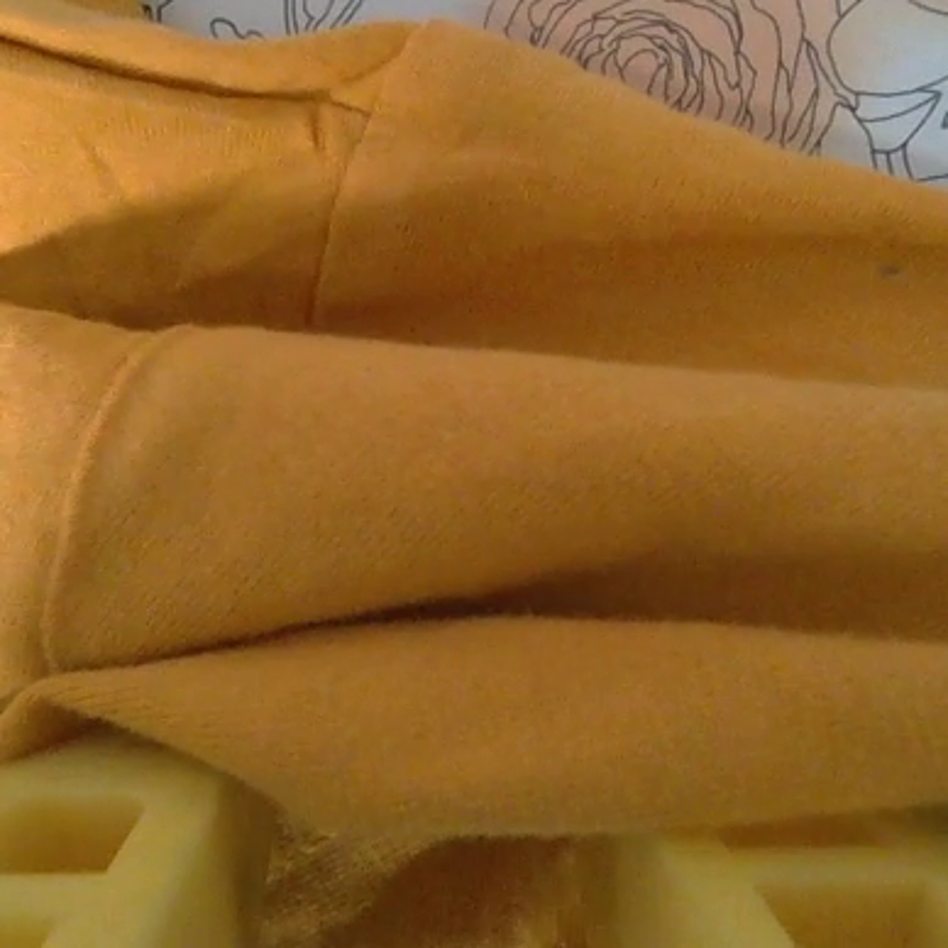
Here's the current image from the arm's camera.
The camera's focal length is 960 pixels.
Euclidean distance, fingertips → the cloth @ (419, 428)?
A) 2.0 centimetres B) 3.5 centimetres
B) 3.5 centimetres
